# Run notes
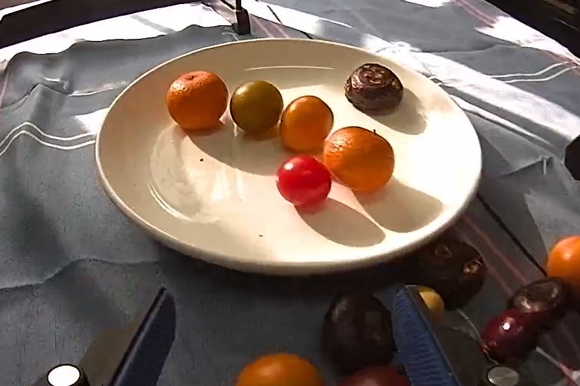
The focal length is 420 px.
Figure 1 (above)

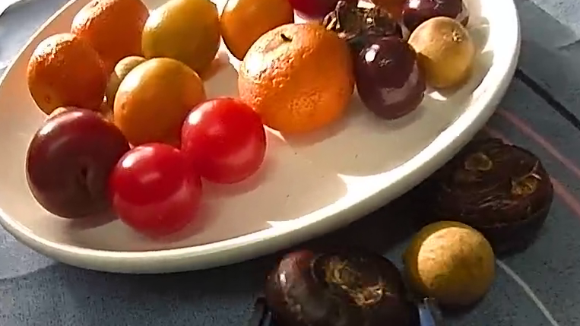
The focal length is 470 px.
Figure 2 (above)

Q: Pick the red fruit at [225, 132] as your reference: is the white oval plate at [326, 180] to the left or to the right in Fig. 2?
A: Right
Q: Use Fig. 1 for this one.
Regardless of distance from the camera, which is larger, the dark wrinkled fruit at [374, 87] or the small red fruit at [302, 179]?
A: The dark wrinkled fruit
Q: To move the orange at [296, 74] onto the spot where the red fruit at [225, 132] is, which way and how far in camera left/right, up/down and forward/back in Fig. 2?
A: 2.4 cm left, 2.1 cm down, 0.3 cm back
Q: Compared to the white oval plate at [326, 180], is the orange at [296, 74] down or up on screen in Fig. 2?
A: Up
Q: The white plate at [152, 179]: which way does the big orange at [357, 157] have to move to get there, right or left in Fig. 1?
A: Left
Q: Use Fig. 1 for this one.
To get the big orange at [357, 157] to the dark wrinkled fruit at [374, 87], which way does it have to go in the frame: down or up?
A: Up
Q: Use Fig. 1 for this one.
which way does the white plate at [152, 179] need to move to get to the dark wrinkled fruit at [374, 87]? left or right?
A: Right
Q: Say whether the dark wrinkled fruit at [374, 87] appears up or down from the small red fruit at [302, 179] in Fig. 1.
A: Up
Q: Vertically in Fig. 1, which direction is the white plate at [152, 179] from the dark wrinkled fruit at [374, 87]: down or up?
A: Down
